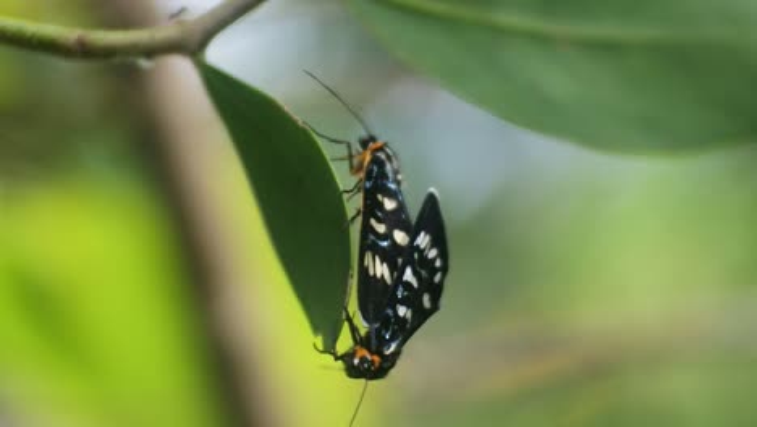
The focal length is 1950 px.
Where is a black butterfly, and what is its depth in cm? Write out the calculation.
Pixel: (400, 298)
Edge pixels: (359, 377), (437, 198)
Apparent size = √((437 − 359)² + (377 − 198)²) = 195 px
True size ≈ 2.7 cm
Distance = focal length × true size ÷ apparent size = 1950 × 2.7 ÷ 195 = 27.0 cm
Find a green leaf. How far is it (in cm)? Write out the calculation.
Pixel: (291, 198)
Edge pixels: (201, 62), (334, 346)
Apparent size = √((334 − 201)² + (346 − 62)²) = 314 px
True size ≈ 3.4 cm
Distance = focal length × true size ÷ apparent size = 1950 × 3.4 ÷ 314 = 21.1 cm
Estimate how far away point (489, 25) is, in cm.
22.1
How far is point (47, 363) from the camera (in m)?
0.334
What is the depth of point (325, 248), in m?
0.210
